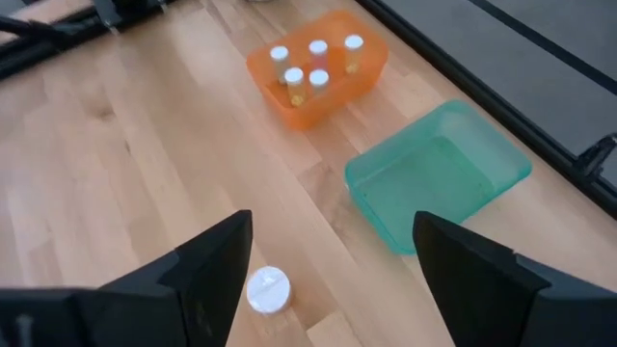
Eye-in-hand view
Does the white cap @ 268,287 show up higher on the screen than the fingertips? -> No.
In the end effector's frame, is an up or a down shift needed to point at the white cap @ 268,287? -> Down.
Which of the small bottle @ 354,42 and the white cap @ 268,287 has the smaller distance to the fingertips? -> The white cap.
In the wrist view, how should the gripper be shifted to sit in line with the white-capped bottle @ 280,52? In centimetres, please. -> 5.3 cm to the left and 5.9 cm up.
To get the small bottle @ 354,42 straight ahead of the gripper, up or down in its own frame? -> Up.
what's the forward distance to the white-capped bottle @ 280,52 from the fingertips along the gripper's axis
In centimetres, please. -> 41.2 cm.
